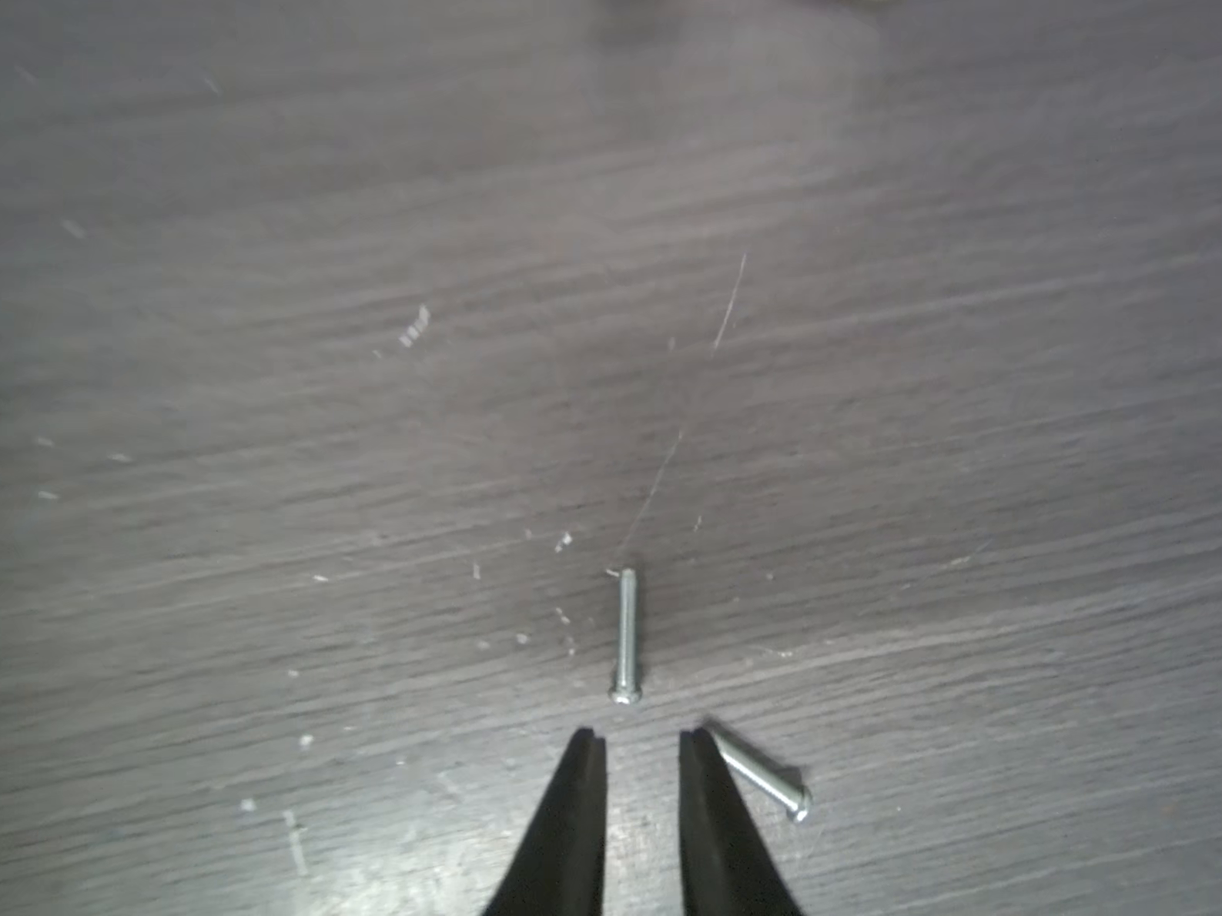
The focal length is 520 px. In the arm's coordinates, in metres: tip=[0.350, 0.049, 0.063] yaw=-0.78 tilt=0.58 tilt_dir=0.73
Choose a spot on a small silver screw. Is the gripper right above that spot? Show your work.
Small silver screw: at (625, 693)
Spot straight below the gripper: (656, 672)
Error right in the image: about -0.009 m
Error up in the image: about -0.006 m
Image right, in the arm's axes = (cos(yaw), sin(yaw)) = (cos(-0.78), sin(-0.78)) = (0.711, -0.703)
Image up, in the arm's axes = (-sin(yaw), cos(yaw)) = (0.703, 0.711)
Move = error right * image right + error up * image up = -0.009 * (0.711, -0.703) + (-0.006) * (0.703, 0.711) = (-0.011, 0.002) m
Goal = tip + move = (0.350, 0.049) + (-0.011, 0.002) = (0.339, 0.051) m
Distance to move = sqrt((-0.011)^2 + 0.002^2) = 0.011 m
Lined up (within 0.02 m)? 0.011 < 0.02, so yes
